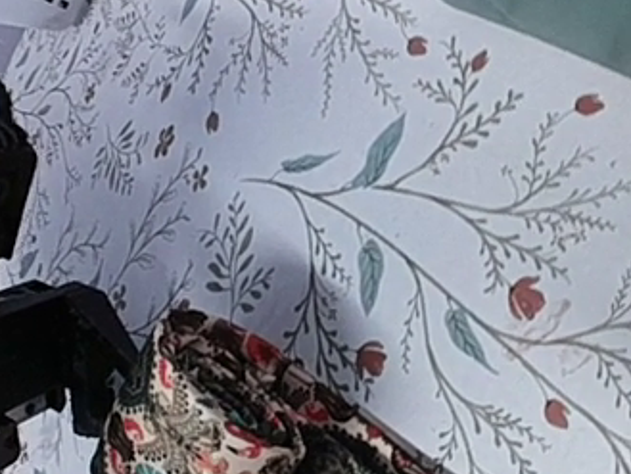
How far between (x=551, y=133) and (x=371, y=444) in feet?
0.33

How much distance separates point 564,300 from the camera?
0.508 feet

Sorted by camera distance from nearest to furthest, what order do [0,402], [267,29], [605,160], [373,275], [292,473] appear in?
[605,160]
[292,473]
[373,275]
[0,402]
[267,29]

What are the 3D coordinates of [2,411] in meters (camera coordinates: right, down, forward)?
(-0.134, 0.071, 0.250)

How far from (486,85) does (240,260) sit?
0.11 metres

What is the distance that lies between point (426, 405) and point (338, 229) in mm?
68

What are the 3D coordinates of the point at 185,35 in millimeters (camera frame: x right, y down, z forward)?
(-70, -106, 333)

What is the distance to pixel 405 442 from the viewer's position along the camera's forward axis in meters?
0.18

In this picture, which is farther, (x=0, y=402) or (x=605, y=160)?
(x=0, y=402)

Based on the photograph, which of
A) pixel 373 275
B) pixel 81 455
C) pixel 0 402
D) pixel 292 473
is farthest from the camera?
pixel 81 455

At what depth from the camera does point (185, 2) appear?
34.7cm

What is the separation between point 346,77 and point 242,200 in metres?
0.06

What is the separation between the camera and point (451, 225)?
18.5 cm

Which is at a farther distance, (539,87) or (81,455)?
(81,455)

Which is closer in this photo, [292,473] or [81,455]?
[292,473]

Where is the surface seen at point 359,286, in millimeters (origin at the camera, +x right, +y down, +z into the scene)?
(14, 16, 204)

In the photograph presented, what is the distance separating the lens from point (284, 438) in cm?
17.5

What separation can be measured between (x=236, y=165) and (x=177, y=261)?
50 millimetres

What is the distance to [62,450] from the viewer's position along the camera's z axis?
0.32 meters

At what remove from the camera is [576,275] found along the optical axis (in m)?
0.15

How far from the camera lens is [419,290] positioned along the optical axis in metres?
0.19

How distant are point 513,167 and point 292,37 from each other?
0.13 metres

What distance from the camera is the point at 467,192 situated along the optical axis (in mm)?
184
